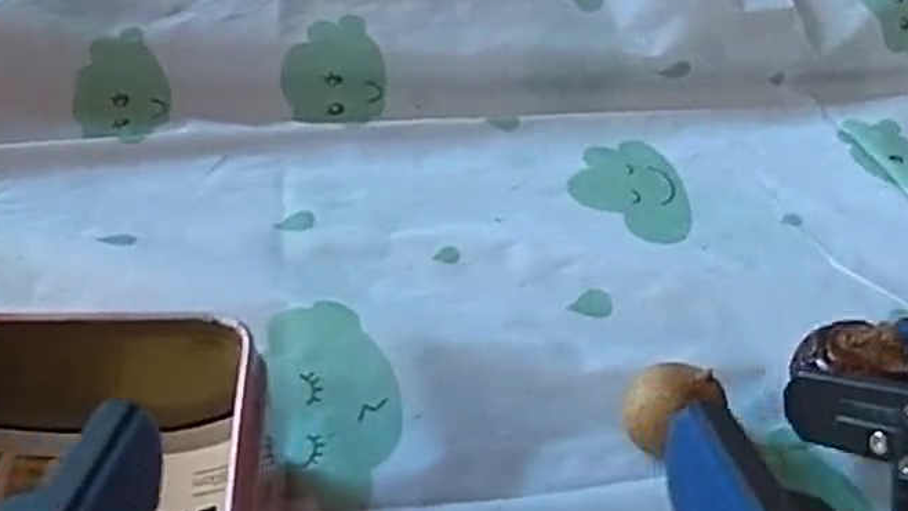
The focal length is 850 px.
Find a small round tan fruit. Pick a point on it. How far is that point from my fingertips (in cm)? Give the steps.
Where the fingertips would meet: at (409, 413), depth ≈ 13.1 cm
Small round tan fruit: at (645, 423), depth ≈ 19.8 cm
Forward = object depth - fingertip depth = 19.8 - 13.1 = 6.7 cm
Right of the fingertips ≈ 5.8 cm
Down from the fingertips ≈ 2.2 cm
Distance = √(forward² + right² + down²) = √(6.7² + 5.8² + 2.2²) = 9.1 cm
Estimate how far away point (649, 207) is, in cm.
29.6
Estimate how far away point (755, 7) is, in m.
0.365
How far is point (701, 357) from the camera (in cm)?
23.2
